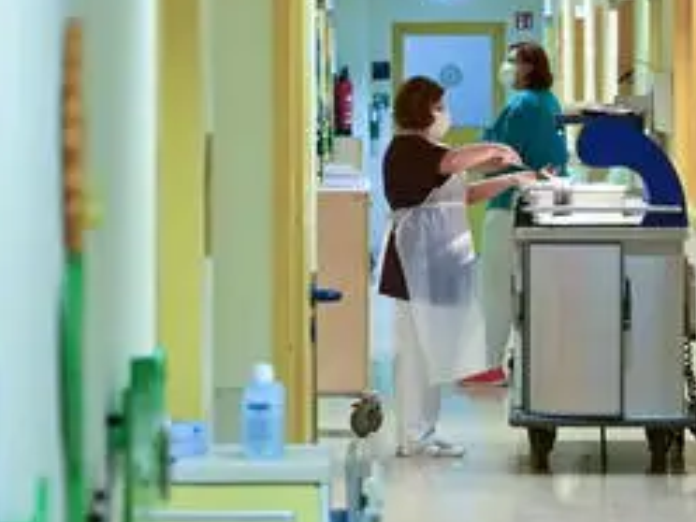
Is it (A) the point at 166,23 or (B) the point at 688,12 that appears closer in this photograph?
(A) the point at 166,23

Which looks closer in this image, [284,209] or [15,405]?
[15,405]

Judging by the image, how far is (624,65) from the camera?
62.6 ft

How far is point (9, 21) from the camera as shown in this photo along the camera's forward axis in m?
3.29

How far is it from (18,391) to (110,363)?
1.08 m

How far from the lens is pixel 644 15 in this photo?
1771 cm

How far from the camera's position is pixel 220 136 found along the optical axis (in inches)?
277

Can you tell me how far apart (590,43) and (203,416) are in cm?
1604

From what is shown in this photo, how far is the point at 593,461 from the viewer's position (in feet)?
46.2

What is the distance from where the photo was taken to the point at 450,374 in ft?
45.2

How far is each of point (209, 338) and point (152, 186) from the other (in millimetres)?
1832

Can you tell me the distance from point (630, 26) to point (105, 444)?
15061mm

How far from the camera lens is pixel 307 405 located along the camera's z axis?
7395mm

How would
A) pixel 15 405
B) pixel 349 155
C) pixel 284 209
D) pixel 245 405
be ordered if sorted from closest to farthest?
1. pixel 15 405
2. pixel 245 405
3. pixel 284 209
4. pixel 349 155

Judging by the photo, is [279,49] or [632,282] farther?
[632,282]

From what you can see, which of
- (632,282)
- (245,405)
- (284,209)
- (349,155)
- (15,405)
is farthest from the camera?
(349,155)

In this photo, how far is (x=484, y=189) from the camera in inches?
552

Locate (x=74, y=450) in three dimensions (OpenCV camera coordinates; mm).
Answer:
(-353, 245, 3838)

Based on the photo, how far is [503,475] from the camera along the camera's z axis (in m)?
13.5

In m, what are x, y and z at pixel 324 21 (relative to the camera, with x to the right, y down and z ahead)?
(-0.11, -1.16, 14.40)

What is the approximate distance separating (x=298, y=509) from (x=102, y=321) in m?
1.40

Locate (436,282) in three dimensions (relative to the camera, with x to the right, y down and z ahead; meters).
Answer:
(0.41, 0.10, 13.77)

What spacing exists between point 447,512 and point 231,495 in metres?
6.78
